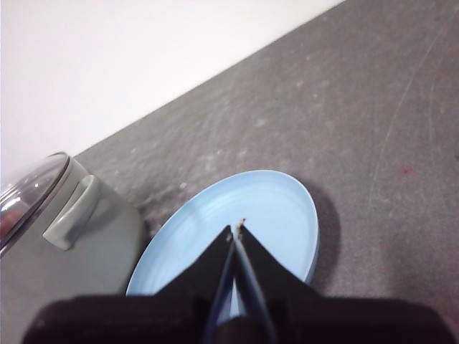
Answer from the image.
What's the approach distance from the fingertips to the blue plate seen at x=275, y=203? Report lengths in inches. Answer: 7
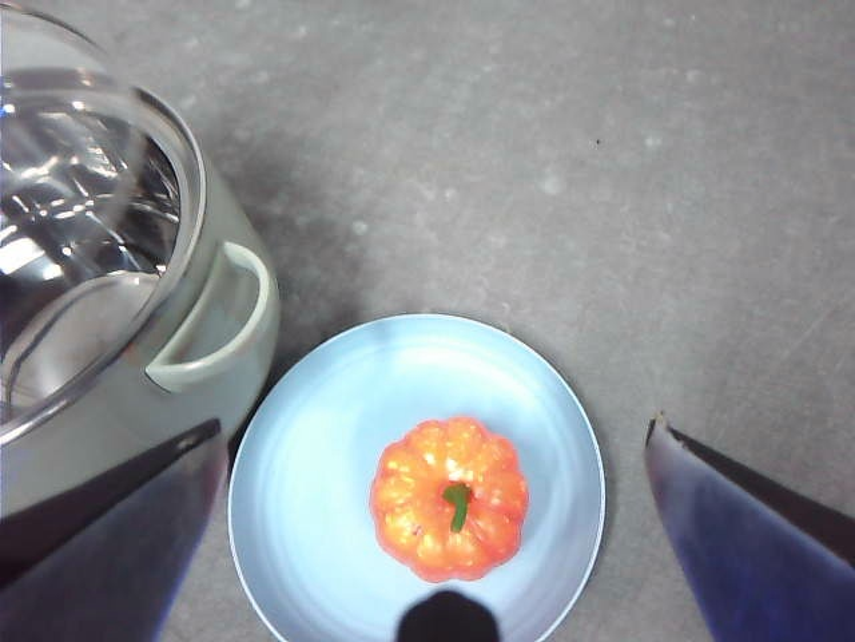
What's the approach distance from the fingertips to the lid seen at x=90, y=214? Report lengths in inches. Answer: 10
